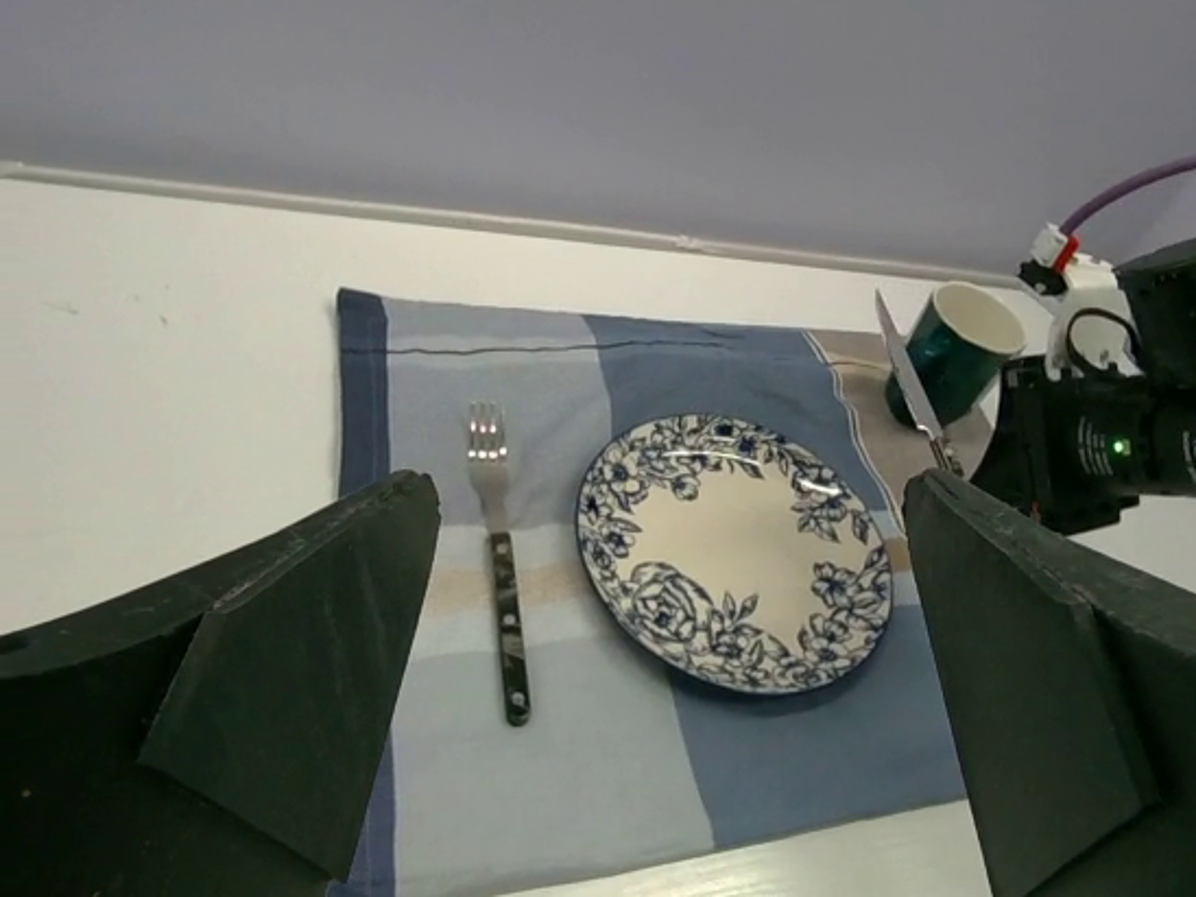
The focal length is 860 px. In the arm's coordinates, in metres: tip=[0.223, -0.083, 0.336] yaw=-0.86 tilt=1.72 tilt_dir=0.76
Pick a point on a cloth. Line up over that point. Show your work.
Cloth: pixel (638, 764)
Where the gripper would land: below the image
Offset right in the image ≈ 0.073 m
Offset up in the image ≈ 0.099 m
Image right, in the arm's axes = (cos(yaw), sin(yaw)) = (cos(-0.86), sin(-0.86)) = (0.652, -0.758)
Image up, in the arm's axes = (-sin(yaw), cos(yaw)) = (0.758, 0.652)
Move = offset right · image right + offset up · image up = 0.073 · (0.652, -0.758) + 0.099 · (0.758, 0.652) = (0.123, 0.009) m
Goal = tip + move = (0.223, -0.083) + (0.123, 0.009) = (0.346, -0.074) m
Distance to move = √(0.123² + 0.009²) = 0.123 m
Lined up before the move (within 0.02 m)? 0.123 ≥ 0.02, so no
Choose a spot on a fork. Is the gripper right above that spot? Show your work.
Fork: pixel (487, 452)
Where the gripper would land: below the image
Offset right in the image ≈ -0.041 m
Offset up in the image ≈ 0.285 m
Image right, in the arm's axes = (cos(yaw), sin(yaw)) = (cos(-0.86), sin(-0.86)) = (0.652, -0.758)
Image up, in the arm's axes = (-sin(yaw), cos(yaw)) = (0.758, 0.652)
Move = offset right · image right + offset up · image up = -0.041 · (0.652, -0.758) + 0.285 · (0.758, 0.652) = (0.189, 0.217) m
Goal = tip + move = (0.223, -0.083) + (0.189, 0.217) = (0.412, 0.134) m
Distance to move = √(0.189² + 0.217²) = 0.288 m
Lined up (within 0.02 m)? 0.288 ≥ 0.02, so no
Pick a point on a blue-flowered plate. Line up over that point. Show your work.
Blue-flowered plate: pixel (734, 553)
Where the gripper would land: below the image
Offset right in the image ≈ 0.129 m
Offset up in the image ≈ 0.244 m
Image right, in the arm's axes = (cos(yaw), sin(yaw)) = (cos(-0.86), sin(-0.86)) = (0.652, -0.758)
Image up, in the arm's axes = (-sin(yaw), cos(yaw)) = (0.758, 0.652)
Move = offset right · image right + offset up · image up = 0.129 · (0.652, -0.758) + 0.244 · (0.758, 0.652) = (0.269, 0.061) m
Goal = tip + move = (0.223, -0.083) + (0.269, 0.061) = (0.492, -0.022) m
Distance to move = √(0.269² + 0.061²) = 0.276 m
Lined up before the move (within 0.02 m)? 0.276 ≥ 0.02, so no
